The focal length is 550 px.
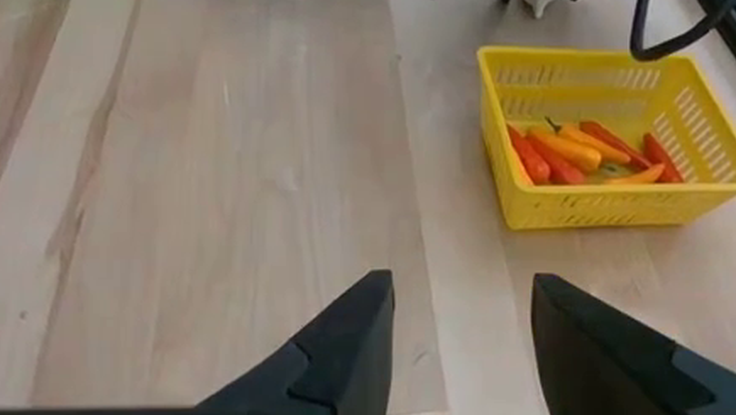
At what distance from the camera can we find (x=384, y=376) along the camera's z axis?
0.096 m

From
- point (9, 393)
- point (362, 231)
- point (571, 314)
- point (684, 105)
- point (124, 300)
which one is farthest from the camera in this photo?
point (684, 105)

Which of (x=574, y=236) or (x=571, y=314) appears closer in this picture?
(x=571, y=314)

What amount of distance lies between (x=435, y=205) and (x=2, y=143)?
10.05 inches

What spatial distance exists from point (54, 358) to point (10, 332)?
0.026 m

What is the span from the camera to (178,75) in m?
0.377

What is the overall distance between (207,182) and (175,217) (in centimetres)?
2.9

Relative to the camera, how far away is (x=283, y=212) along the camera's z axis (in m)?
0.321

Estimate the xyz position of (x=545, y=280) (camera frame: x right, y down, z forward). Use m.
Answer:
(0.034, 0.014, 0.101)

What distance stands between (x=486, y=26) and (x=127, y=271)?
0.319m

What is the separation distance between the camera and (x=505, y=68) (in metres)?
0.342

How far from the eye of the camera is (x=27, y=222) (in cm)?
30.5

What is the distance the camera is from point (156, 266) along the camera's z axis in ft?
0.972

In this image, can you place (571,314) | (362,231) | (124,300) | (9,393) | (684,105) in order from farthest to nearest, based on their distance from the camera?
(684,105), (362,231), (124,300), (9,393), (571,314)

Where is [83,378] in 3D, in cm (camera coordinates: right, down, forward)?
(-12.9, 7.8, 26.1)

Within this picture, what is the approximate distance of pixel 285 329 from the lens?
0.923 ft

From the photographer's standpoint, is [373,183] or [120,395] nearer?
[120,395]

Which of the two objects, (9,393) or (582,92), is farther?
(582,92)

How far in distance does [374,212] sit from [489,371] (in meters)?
0.111

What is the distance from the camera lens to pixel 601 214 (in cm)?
30.8

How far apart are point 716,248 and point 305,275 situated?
256 millimetres

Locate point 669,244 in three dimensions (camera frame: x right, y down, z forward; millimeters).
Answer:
(189, 23, 328)

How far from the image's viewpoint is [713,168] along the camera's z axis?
1.057 ft
